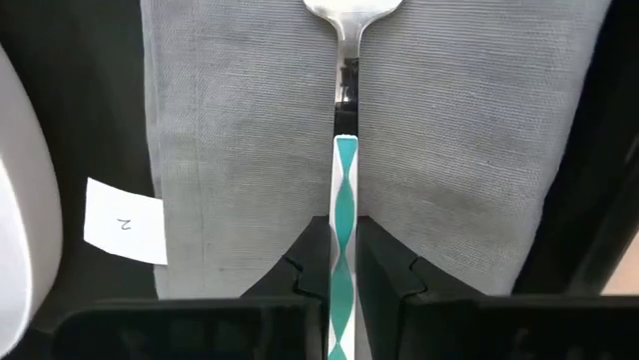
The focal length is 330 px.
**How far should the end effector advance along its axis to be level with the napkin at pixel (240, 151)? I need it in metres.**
0.006m forward.

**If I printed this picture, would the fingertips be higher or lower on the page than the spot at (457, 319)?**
The fingertips are higher in the picture.

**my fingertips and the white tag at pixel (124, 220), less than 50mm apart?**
No

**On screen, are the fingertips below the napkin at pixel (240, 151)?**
Yes.

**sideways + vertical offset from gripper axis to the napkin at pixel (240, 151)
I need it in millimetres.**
Shift 36mm left and 27mm up.

